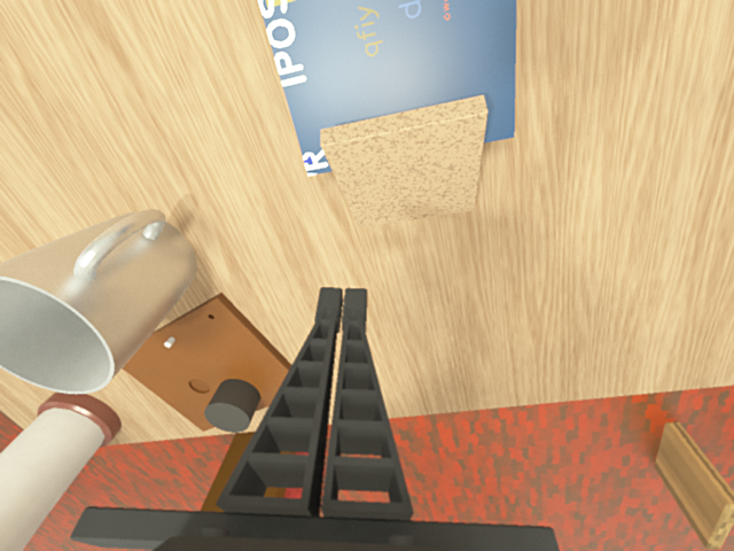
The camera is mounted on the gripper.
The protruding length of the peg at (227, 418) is 1.2 inches.
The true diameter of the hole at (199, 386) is 0.9 inches.
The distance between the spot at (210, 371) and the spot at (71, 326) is 5.1 inches.
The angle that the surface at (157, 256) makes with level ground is 85°.
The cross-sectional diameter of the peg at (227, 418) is 1.8 inches.
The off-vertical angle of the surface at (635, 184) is 90°.
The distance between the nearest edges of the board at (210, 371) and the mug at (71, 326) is 0.8 inches.
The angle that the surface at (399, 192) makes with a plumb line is 53°.
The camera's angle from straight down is 32°.
